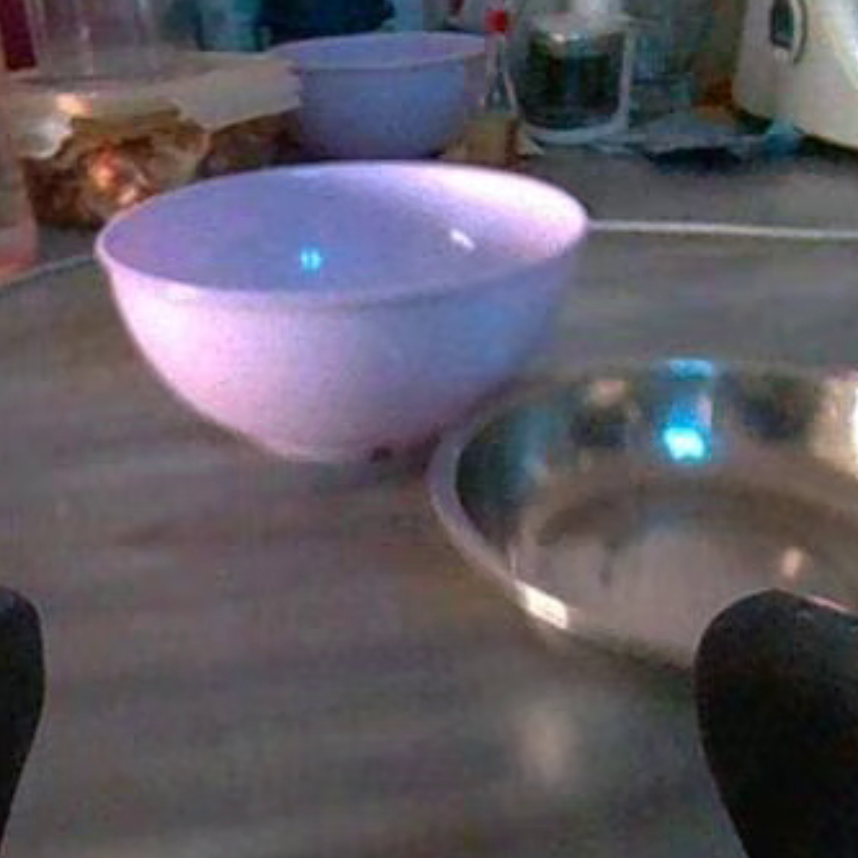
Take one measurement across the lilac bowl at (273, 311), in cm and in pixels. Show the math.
Physical size ≈ 12.1 cm
Edge pixels: (119, 311), (555, 311)
Size in pixels = 555 − 119 = 436 px
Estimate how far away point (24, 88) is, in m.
0.494
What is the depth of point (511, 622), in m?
0.255
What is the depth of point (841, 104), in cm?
56.1
